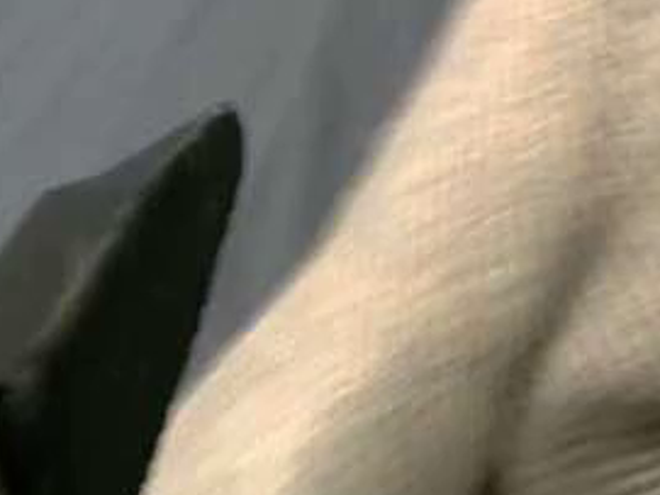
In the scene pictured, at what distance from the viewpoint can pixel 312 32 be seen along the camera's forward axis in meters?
0.506

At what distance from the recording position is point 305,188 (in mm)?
443

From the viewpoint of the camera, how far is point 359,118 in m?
0.451

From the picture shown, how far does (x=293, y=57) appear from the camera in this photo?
0.503 meters

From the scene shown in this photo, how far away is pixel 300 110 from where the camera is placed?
47.6 centimetres
